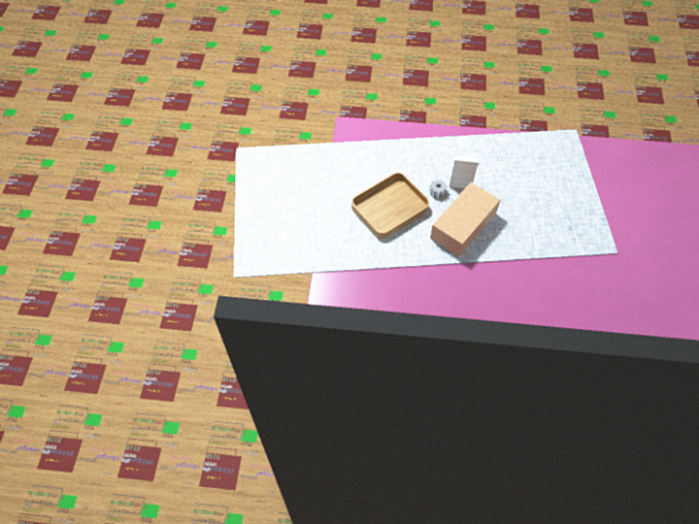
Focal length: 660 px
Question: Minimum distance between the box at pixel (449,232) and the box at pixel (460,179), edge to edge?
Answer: 0.017 metres

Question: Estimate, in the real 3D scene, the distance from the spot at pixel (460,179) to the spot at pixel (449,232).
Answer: 0.134 metres

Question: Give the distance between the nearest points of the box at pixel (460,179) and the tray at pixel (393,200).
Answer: 0.058 metres

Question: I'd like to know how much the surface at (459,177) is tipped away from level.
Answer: 90°

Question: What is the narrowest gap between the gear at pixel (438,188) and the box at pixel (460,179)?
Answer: 0.008 metres

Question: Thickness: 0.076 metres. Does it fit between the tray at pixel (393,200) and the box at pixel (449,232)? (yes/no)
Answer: no

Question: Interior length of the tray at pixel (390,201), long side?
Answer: 0.113 metres

